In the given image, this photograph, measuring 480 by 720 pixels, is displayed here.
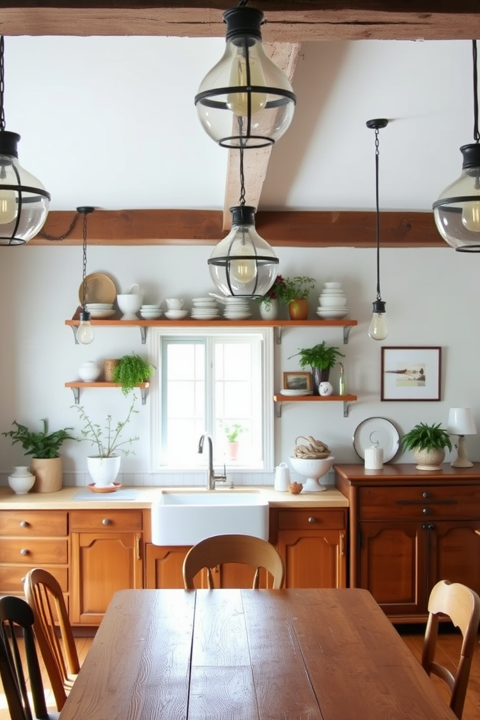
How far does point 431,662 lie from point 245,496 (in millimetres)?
2316

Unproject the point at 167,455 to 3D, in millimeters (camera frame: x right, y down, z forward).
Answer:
(-485, 633, 5163)

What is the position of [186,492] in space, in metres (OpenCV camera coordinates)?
(-0.34, 0.83, 4.89)

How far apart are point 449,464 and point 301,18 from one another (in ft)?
12.0

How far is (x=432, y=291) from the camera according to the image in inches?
204

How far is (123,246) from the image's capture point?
508 cm

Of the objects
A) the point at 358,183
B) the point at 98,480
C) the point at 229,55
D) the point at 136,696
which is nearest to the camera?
the point at 229,55

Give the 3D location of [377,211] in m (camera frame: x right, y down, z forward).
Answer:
(0.73, -0.79, 4.16)

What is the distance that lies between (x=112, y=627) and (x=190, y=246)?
117 inches

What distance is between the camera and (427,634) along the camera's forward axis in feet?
8.71

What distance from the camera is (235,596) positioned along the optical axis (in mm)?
2990

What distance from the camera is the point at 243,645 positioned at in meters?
2.43

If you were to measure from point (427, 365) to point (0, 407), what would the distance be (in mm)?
2832

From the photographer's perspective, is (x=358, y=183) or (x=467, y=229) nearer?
(x=467, y=229)

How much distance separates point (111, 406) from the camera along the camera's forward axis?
16.9ft

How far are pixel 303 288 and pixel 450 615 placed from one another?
9.50ft

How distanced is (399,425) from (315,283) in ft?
3.59

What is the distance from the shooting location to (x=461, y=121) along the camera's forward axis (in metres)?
3.16

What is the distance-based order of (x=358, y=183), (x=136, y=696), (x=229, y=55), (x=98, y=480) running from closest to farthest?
1. (x=229, y=55)
2. (x=136, y=696)
3. (x=358, y=183)
4. (x=98, y=480)

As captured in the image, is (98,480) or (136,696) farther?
(98,480)

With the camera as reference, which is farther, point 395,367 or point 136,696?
point 395,367

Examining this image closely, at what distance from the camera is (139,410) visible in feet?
16.9

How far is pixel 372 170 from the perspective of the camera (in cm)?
384
